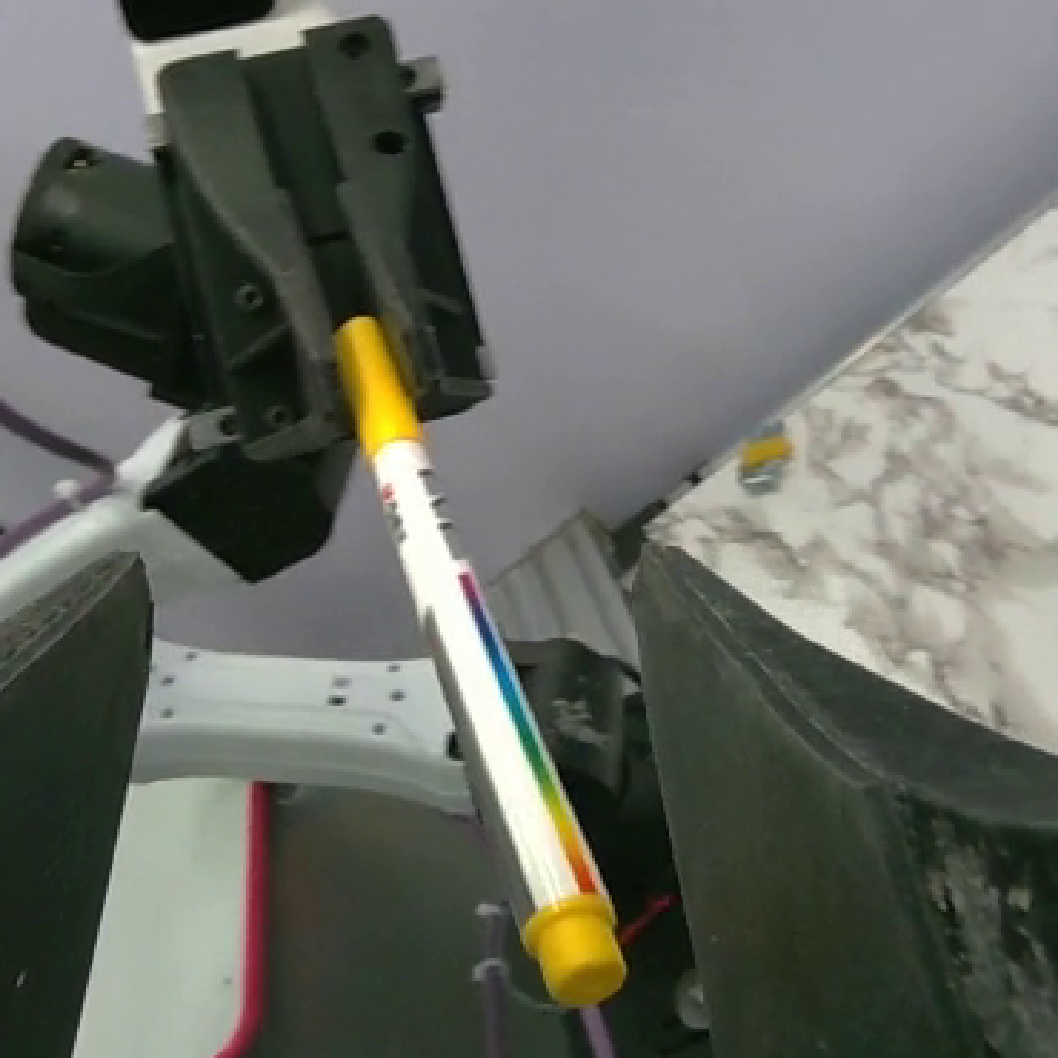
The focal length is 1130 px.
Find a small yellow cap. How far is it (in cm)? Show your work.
Location: (573, 942)
Opposite edges: (563, 904), (589, 1004)
Size in the image = √((589 - 563)² + (1004 - 904)²) = 103 px
Physical size ≈ 1.0 cm
Depth = focal length × physical size / size in the image = 1130 × 1.0 / 103 = 11.0 cm
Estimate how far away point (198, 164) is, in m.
0.261
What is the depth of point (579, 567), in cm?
79.4
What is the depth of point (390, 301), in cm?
21.9
